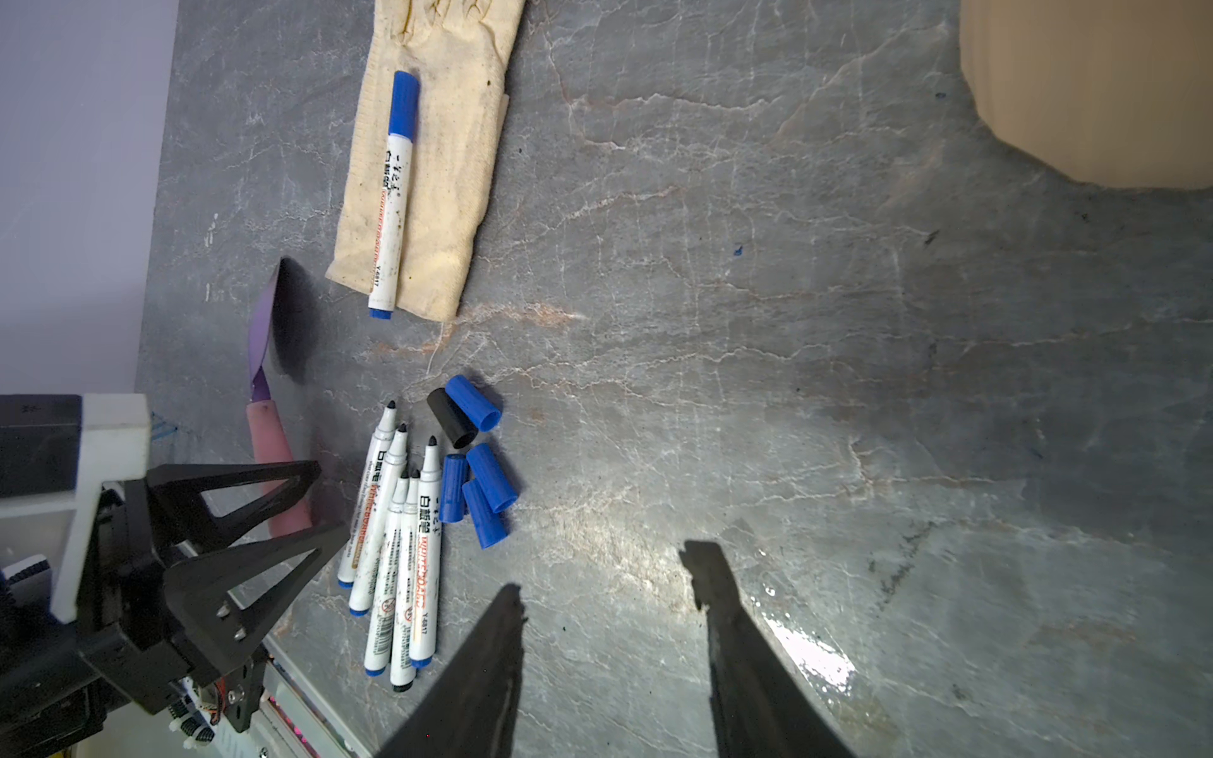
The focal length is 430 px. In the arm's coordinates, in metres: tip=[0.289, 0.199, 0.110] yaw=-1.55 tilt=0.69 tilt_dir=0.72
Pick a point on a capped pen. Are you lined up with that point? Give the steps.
Capped pen: pixel (393, 196)
Going straight down, the gripper lands at: (717, 501)
Error right in the picture: about -0.188 m
Error up in the picture: about 0.151 m
Picture right, in the arm's axes = (cos(yaw), sin(yaw)) = (cos(-1.55), sin(-1.55)) = (0.021, -1.000)
Picture up, in the arm's axes = (-sin(yaw), cos(yaw)) = (1.000, 0.021)
Move = error right * picture right + error up * picture up = -0.188 * (0.021, -1.000) + 0.151 * (1.000, 0.021) = (0.147, 0.191) m
Goal = tip + move = (0.289, 0.199) + (0.147, 0.191) = (0.436, 0.390) m
Length of the move = sqrt(0.147^2 + 0.191^2) = 0.241 m
Lined up (within 0.02 m)? 0.241 >= 0.02, so no
